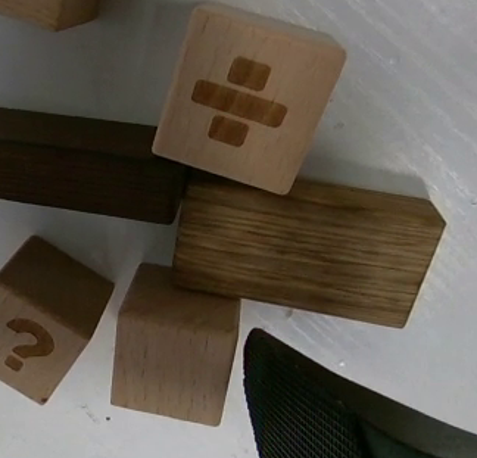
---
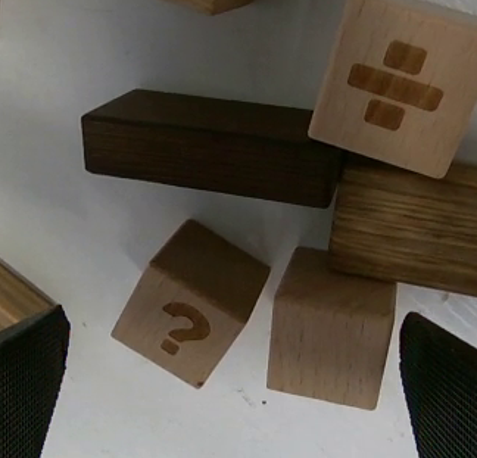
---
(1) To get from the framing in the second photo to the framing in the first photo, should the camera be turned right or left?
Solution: Right.
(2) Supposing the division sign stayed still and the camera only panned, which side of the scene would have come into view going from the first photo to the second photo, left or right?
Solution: Left.
